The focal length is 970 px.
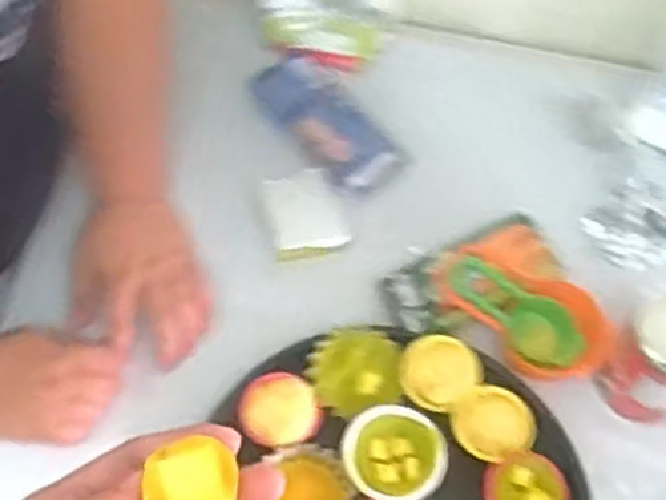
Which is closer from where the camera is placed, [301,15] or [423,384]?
[423,384]

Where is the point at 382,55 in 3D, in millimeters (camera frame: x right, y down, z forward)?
(41, -165, 843)

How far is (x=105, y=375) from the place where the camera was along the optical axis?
69.3cm

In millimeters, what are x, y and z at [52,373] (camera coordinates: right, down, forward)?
(-199, 87, 677)

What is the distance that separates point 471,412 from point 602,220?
202 millimetres

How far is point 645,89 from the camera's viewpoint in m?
0.792

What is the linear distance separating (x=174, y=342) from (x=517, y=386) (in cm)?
26.1

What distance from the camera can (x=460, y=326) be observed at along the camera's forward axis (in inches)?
28.97

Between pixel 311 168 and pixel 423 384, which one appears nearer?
pixel 423 384

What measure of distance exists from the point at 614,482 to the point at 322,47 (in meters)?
0.422

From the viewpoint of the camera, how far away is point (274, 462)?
684mm

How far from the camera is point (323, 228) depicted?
769 mm

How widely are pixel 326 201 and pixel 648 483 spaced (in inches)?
12.79

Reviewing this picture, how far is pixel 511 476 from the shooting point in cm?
67.9

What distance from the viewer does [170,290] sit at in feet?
2.371

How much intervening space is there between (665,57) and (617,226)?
0.133 meters

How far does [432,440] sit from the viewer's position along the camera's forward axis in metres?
0.685

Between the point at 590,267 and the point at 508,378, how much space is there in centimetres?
12.0

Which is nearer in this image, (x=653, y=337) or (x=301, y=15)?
(x=653, y=337)

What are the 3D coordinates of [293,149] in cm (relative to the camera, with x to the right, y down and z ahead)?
(-3.3, -8.0, 79.0)

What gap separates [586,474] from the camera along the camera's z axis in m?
0.711
